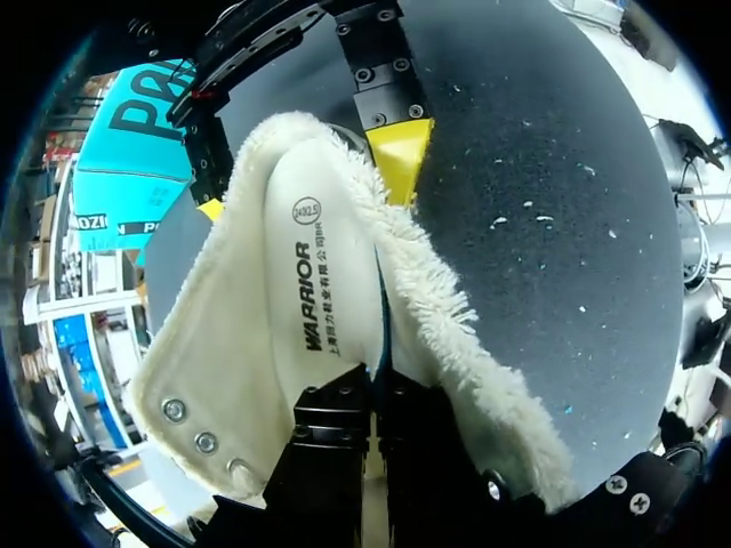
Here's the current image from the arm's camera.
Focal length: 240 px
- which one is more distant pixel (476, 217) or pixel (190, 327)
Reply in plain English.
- My answer is pixel (476, 217).
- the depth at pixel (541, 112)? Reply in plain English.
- 7.3 centimetres.
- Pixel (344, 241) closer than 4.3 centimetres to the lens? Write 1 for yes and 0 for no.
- 0
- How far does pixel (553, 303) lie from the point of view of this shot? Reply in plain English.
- That's 8.3 centimetres.
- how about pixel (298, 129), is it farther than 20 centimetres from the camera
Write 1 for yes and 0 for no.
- 0
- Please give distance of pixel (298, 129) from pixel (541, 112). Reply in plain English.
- They're about 11.5 centimetres apart.
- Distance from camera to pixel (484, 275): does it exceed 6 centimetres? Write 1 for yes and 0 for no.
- 1
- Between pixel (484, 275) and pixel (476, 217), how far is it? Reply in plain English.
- Roughly 2.5 centimetres.
